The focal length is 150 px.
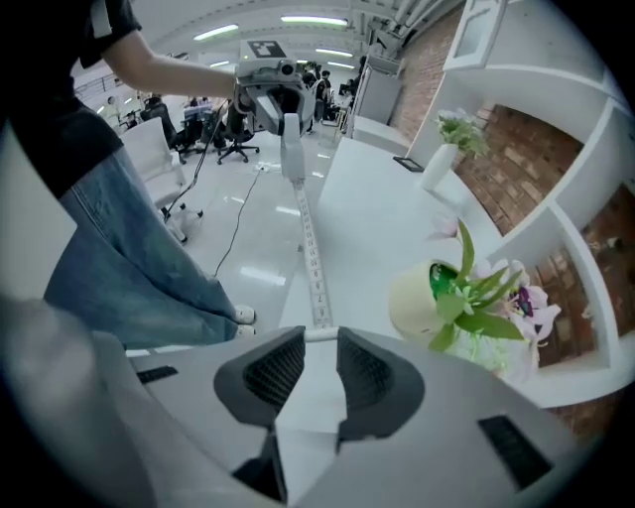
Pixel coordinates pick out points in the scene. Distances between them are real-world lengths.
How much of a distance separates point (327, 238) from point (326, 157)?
2.335 metres

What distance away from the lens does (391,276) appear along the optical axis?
24.3 cm

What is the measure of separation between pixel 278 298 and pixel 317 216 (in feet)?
2.398

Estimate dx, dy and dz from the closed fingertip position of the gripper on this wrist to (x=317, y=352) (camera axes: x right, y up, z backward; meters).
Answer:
(0.003, -0.068, -0.059)

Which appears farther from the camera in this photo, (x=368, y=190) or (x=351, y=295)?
(x=368, y=190)

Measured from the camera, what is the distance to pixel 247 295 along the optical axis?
86.2 cm

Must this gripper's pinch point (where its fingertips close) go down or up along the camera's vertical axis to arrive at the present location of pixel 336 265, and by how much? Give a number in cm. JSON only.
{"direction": "up", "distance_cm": 3.6}

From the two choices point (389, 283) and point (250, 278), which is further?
point (250, 278)

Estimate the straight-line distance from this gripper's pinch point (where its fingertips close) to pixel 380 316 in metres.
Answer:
0.141

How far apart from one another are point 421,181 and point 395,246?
0.405 meters

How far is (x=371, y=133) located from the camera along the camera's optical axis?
0.979 m

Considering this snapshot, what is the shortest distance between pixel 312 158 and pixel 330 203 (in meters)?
2.115

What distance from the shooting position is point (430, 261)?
17.8cm

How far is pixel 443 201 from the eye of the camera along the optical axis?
462mm

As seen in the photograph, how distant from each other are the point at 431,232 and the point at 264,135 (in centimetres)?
330.7

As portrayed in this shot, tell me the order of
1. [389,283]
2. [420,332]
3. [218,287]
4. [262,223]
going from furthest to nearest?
[262,223] → [218,287] → [389,283] → [420,332]

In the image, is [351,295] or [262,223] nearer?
[351,295]

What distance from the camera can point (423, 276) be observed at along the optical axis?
6.74 inches

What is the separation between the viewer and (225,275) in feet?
2.954

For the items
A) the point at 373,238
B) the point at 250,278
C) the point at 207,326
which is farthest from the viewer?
the point at 250,278

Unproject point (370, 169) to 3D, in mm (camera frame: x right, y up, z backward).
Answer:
(174, 302, -470)

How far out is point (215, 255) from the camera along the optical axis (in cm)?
96.1

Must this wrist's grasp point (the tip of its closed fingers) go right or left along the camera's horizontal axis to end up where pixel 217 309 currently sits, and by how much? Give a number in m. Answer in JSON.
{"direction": "left", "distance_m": 0.428}

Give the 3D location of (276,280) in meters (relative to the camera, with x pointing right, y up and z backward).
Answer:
(-0.291, -0.167, -0.943)

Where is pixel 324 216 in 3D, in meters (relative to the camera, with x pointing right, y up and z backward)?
(0.008, 0.077, -0.296)

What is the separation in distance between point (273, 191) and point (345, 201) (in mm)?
1319

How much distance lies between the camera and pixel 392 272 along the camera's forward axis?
9.78 inches
